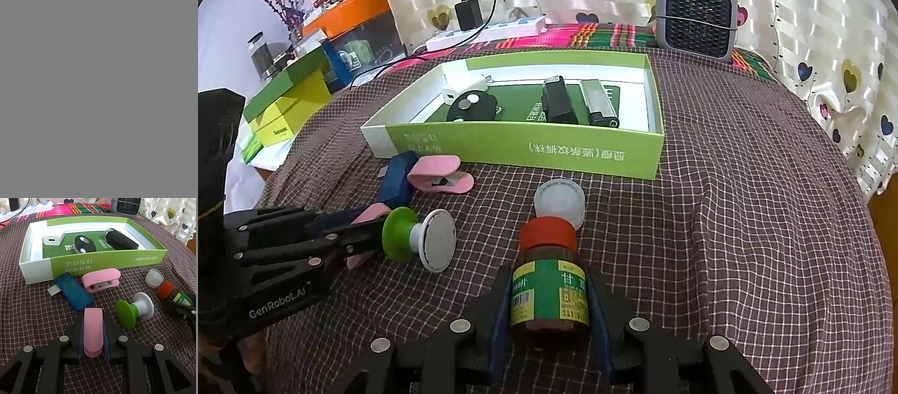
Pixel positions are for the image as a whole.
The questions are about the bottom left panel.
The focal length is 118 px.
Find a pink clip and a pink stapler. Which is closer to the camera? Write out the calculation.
Pink clip: pixel (93, 331), depth ~ 9.8 cm
Pink stapler: pixel (101, 279), depth ~ 13.8 cm
Compare the depths: 9.8 < 13.8
Answer: pink clip
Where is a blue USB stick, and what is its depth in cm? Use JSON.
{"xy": [73, 292], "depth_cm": 13.0}
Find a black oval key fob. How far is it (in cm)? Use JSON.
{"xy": [84, 244], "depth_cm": 17.3}
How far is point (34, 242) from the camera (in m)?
0.20
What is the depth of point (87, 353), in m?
0.10
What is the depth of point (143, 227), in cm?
33.8
